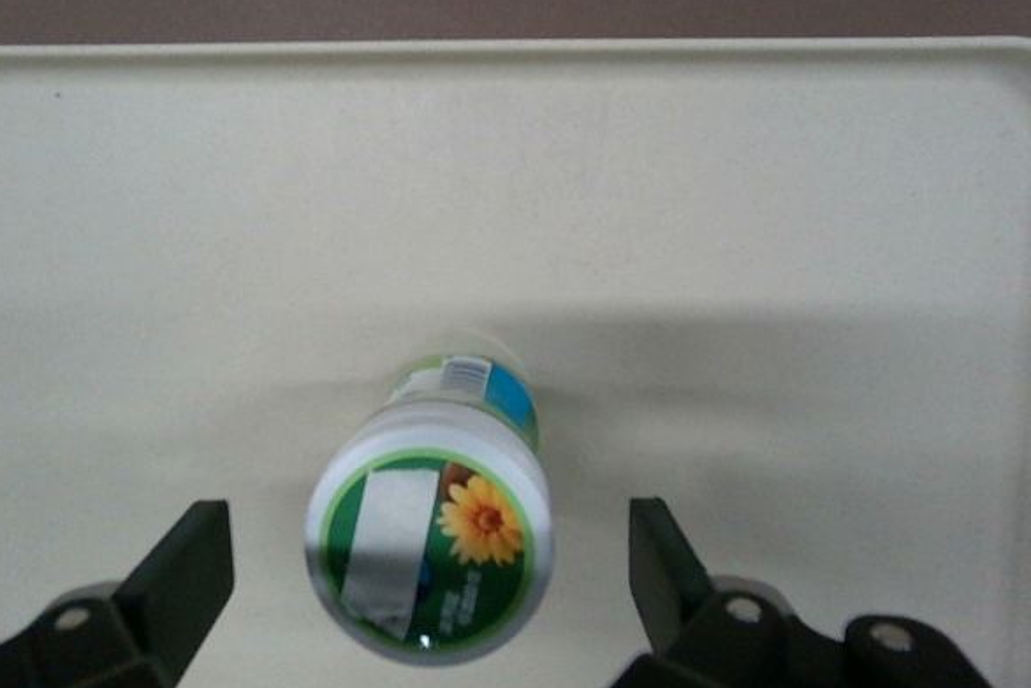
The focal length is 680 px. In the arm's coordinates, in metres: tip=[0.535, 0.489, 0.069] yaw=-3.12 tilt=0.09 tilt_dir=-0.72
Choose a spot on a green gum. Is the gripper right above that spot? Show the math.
Green gum: at (426, 551)
Going straight down, the gripper lands at: (433, 504)
Error right in the image ≈ 0.000 m
Error up in the image ≈ -0.006 m
Image right, in the arm's axes = (cos(yaw), sin(yaw)) = (cos(-3.12), sin(-3.12)) = (-1.000, -0.022)
Image up, in the arm's axes = (-sin(yaw), cos(yaw)) = (0.022, -1.000)
Move = error right * image right + error up * image up = 0.000 * (-1.000, -0.022) + (-0.006) * (0.022, -1.000) = (0.000, 0.006) m
Goal = tip + move = (0.535, 0.489) + (0.000, 0.006) = (0.535, 0.495) m
Length of the move = sqrt(0.000^2 + 0.006^2) = 0.006 m
Lined up (within 0.02 m)? 0.006 < 0.02, so yes
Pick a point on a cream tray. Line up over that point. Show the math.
Cream tray: at (697, 199)
Going straight down, the gripper lands at: (433, 504)
Error right in the image ≈ 0.078 m
Error up in the image ≈ 0.070 m
Image right, in the arm's axes = (cos(yaw), sin(yaw)) = (cos(-3.12), sin(-3.12)) = (-1.000, -0.022)
Image up, in the arm's axes = (-sin(yaw), cos(yaw)) = (0.022, -1.000)
Move = error right * image right + error up * image up = 0.078 * (-1.000, -0.022) + 0.070 * (0.022, -1.000) = (-0.076, -0.072) m
Goal = tip + move = (0.535, 0.489) + (-0.076, -0.072) = (0.459, 0.417) m
Length of the move = sqrt((-0.076)^2 + (-0.072)^2) = 0.105 m
Lined up already (within 0.02 m)? 0.105 >= 0.02, so no
